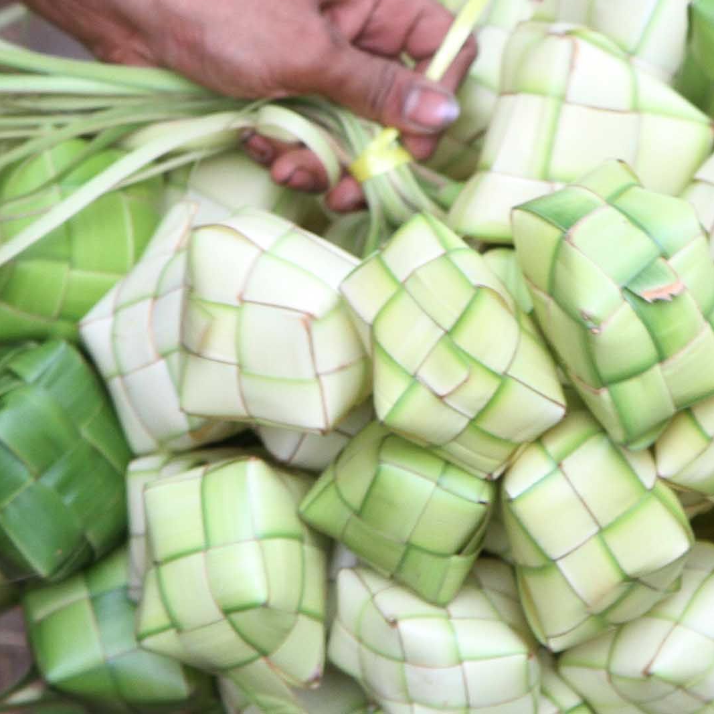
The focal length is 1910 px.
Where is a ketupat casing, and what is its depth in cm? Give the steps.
Position in the image: (626, 298)
Opposite edges: (577, 183), (672, 415)
Apparent size = √((672 − 577)² + (415 − 183)²) = 251 px
Actual size ≈ 7.9 cm
Distance = focal length × actual size ÷ apparent size = 1910 × 7.9 ÷ 251 = 60.1 cm
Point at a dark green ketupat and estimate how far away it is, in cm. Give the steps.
Position in the image: (36, 461)
Opposite edges: (26, 345), (49, 580)
Apparent size = √((49 − 26)² + (580 − 345)²) = 236 px
Actual size ≈ 8.4 cm
Distance = focal length × actual size ÷ apparent size = 1910 × 8.4 ÷ 236 = 68.0 cm
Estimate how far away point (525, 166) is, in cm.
66.2
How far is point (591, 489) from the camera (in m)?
0.621
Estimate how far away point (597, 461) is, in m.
0.625
